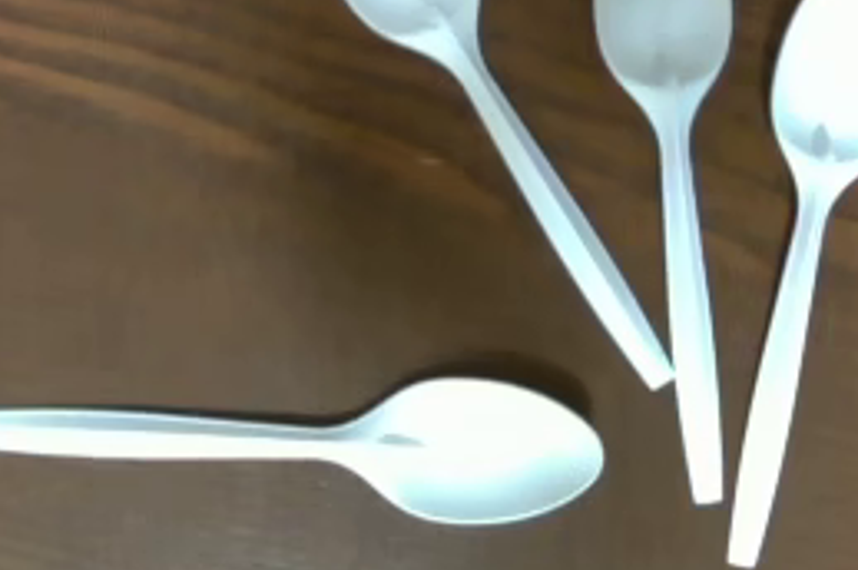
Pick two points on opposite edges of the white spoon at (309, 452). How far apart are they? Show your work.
Physical size ≈ 15.3 cm
Edges: (8, 452), (601, 452)
Size in pixels = 601 - 8 = 593 px
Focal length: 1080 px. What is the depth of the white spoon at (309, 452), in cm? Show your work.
Distance = focal length * physical size / size in pixels = 1080 * 15.3 / 593 = 27.9 cm
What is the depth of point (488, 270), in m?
0.291
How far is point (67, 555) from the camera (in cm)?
27.8
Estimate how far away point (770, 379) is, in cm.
29.6
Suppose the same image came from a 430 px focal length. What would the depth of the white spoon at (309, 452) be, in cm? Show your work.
Distance = focal length * physical size / size in pixels = 430 * 15.3 / 593 = 11.1 cm
